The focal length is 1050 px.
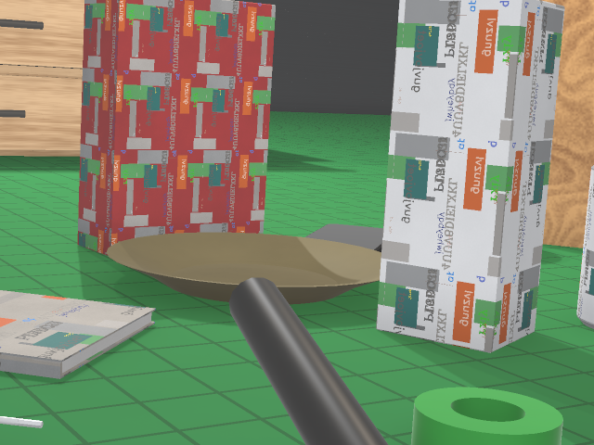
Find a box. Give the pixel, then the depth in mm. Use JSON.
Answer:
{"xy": [469, 170], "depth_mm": 623}

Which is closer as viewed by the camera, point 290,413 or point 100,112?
point 290,413

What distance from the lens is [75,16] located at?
1.557 m

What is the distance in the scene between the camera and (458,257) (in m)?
0.632

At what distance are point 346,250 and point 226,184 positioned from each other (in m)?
0.135

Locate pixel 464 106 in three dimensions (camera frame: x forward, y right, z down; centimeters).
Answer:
(62.1, 9.8, -6.8)

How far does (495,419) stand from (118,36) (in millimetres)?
488

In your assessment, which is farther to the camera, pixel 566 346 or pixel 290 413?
pixel 566 346

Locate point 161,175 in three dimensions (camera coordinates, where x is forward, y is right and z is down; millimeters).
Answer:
(876, -113, -39)

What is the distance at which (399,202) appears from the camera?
0.650 metres

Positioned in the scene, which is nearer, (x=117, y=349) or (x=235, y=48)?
(x=117, y=349)

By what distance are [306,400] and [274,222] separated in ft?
2.547

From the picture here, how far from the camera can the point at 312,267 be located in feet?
2.734

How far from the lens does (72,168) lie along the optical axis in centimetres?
153.7

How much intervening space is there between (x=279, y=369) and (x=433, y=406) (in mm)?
117

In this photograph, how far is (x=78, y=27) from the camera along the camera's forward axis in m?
1.562

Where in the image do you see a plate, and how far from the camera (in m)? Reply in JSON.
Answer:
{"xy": [250, 261], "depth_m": 0.846}

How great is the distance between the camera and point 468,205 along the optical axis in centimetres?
62.5

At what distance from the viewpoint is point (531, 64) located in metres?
0.621
